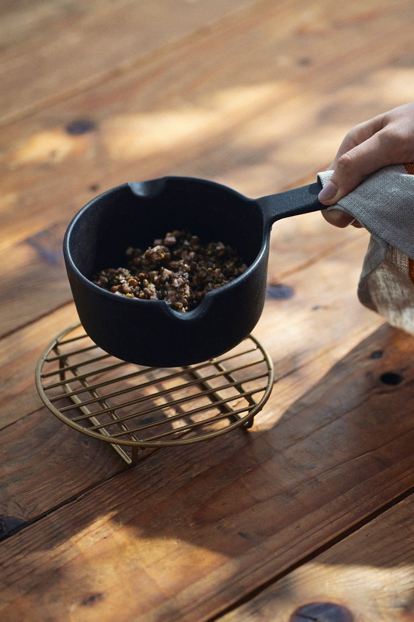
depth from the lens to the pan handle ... 80.1 centimetres.
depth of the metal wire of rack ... 87.9 centimetres.
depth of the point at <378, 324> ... 94.0 centimetres.
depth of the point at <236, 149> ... 114.6 centimetres.
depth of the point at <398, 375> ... 89.3 centimetres.
